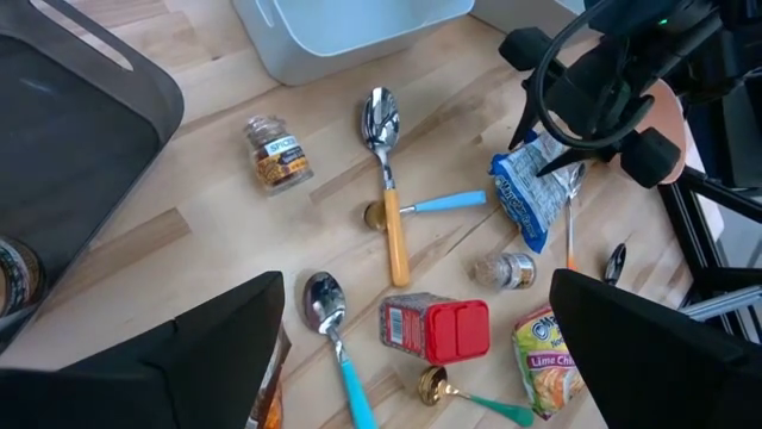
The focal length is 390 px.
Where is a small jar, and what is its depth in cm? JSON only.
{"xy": [279, 160], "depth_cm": 29.1}
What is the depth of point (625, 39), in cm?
28.9
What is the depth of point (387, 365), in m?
0.370
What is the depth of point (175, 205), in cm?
29.0
